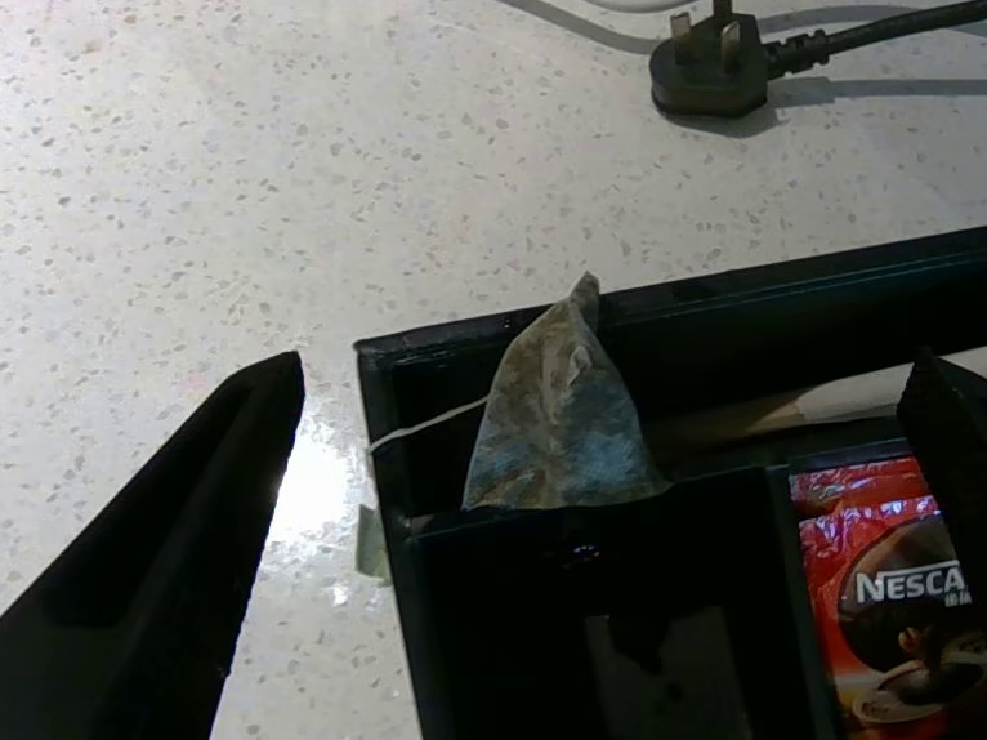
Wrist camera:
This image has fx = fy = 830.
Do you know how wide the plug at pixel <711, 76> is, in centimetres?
3.9 centimetres
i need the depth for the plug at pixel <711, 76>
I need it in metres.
0.282 metres
